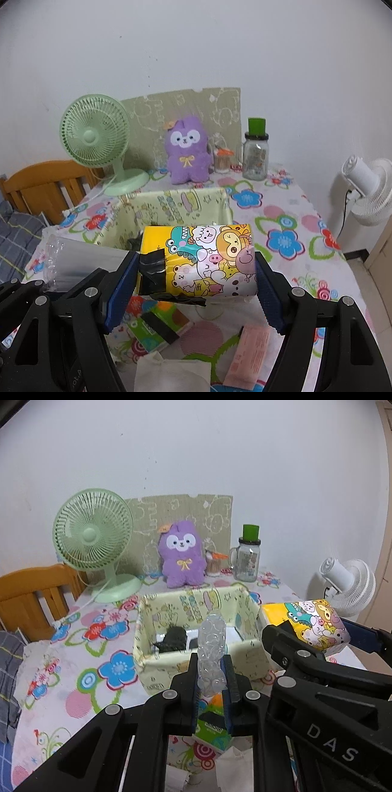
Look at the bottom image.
closer one (the fabric bin located at <169, 669>, the purple plush located at <182, 557>):
the fabric bin
the purple plush located at <182, 557> span across:
12.9 cm
